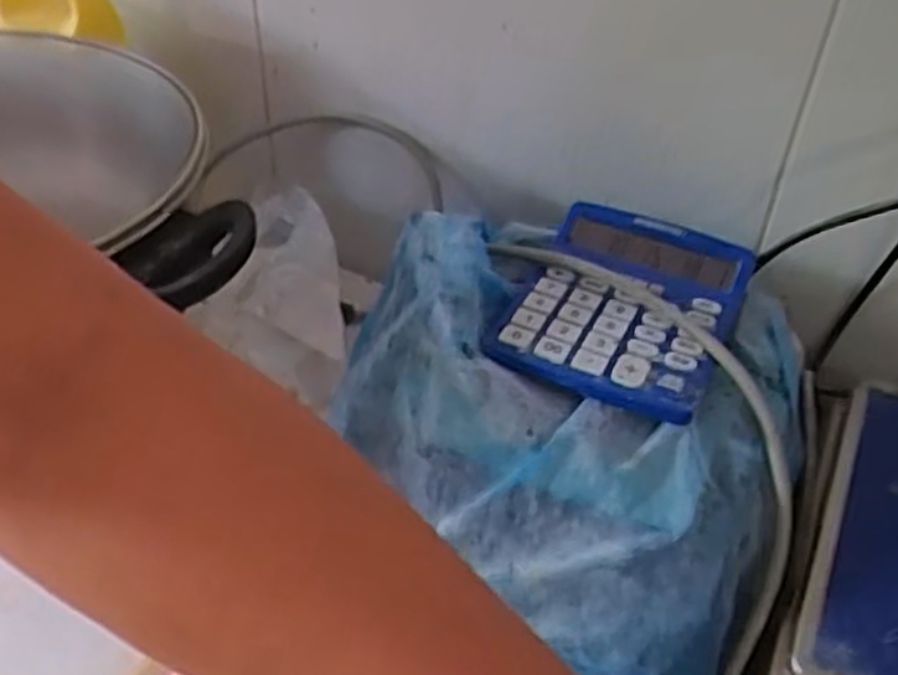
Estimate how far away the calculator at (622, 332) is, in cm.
51.1
